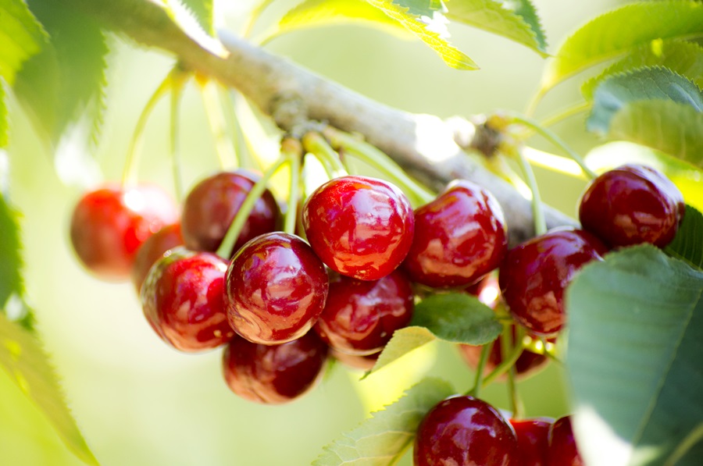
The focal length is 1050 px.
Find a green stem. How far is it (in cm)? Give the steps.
Position in the image: (378, 162)
Endpoints: (325, 128), (432, 199)
Apparent size = √((432 - 325)² + (199 - 128)²) = 128 px
True size ≈ 2.6 cm
Depth = focal length · true size / apparent size = 1050 · 2.6 / 128 = 21.3 cm
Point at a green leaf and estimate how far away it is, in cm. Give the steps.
Position in the image: (458, 318)
Endpoints: (415, 309), (502, 329)
Apparent size = √((502 - 415)² + (329 - 309)²) = 89 px
True size ≈ 1.7 cm
Depth = focal length · true size / apparent size = 1050 · 1.7 / 89 = 20.1 cm
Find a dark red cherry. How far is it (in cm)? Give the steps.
Position in the image: (359, 225)
Endpoints: (305, 202), (409, 248)
Apparent size = √((409 - 305)² + (248 - 202)²) = 114 px
True size ≈ 2.1 cm
Depth = focal length · true size / apparent size = 1050 · 2.1 / 114 = 19.3 cm
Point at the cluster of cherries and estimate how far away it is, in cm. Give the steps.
Position in the image: (361, 282)
Endpoints: (84, 264), (661, 245)
Apparent size = √((661 - 84)² + (264 - 245)²) = 577 px
True size ≈ 11.1 cm
Depth = focal length · true size / apparent size = 1050 · 11.1 / 577 = 20.2 cm
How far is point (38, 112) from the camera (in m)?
0.25
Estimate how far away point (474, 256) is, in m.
0.20
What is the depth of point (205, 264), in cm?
20.7
